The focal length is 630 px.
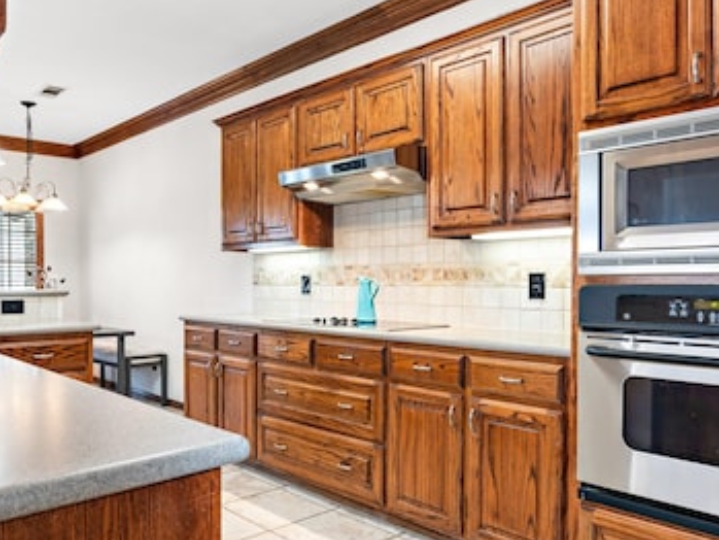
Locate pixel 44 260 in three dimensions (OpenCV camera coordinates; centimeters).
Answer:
(-347, -10, 647)

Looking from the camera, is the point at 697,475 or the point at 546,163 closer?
the point at 697,475

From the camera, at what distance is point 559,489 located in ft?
7.88

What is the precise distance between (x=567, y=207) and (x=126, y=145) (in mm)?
4604

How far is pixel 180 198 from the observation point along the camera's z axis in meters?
5.23

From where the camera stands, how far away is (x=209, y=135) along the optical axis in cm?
493

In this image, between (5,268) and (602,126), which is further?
(5,268)

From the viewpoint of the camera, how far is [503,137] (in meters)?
2.89

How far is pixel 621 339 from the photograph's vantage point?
225cm

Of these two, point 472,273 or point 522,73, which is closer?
point 522,73

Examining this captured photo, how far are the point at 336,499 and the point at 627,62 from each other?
236 centimetres

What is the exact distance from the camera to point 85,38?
3.78 m

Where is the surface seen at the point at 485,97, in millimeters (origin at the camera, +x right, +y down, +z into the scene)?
(543, -768, 2943)

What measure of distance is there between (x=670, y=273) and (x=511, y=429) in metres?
0.82

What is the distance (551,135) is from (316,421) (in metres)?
1.77

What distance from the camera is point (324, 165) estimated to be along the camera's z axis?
3362mm

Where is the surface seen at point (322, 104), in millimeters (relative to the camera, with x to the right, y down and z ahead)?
(-231, -951, 3637)

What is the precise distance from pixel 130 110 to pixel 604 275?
4503 millimetres

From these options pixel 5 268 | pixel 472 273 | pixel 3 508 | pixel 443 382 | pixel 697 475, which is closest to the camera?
pixel 3 508

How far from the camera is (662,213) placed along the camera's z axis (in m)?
2.23

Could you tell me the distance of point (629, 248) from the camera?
2267 millimetres

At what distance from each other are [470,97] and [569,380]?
4.44ft

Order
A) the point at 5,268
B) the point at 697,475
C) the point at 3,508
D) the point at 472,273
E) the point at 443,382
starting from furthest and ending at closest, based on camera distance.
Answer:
the point at 5,268, the point at 472,273, the point at 443,382, the point at 697,475, the point at 3,508
